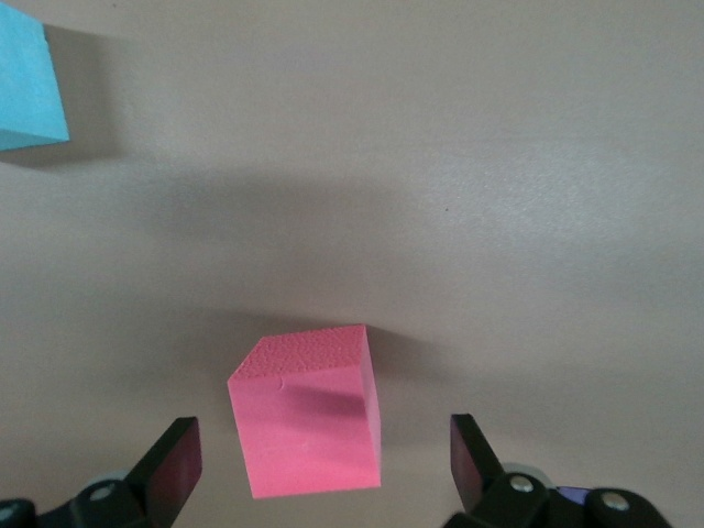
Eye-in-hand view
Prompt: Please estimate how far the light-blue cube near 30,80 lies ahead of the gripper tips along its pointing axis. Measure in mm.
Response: 64 mm

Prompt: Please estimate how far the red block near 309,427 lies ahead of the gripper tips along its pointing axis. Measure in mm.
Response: 15 mm

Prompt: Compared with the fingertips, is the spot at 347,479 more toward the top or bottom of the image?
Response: Bottom

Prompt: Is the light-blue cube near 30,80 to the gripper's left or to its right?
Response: Left

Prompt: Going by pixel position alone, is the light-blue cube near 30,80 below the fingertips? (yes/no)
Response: No

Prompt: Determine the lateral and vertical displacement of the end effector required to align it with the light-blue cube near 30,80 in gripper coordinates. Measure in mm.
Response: 149 mm to the left; 145 mm up

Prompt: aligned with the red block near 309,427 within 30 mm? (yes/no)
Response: Yes

